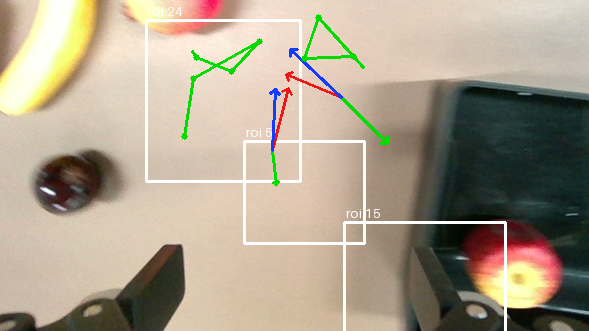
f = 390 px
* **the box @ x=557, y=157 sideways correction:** 23.4 centimetres right.
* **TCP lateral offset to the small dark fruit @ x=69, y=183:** 23.5 centimetres left.
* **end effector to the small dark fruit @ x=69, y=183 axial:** 20.6 centimetres.
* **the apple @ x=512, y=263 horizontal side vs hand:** Right.
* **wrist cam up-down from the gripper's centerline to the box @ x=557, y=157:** 1.0 centimetres up.
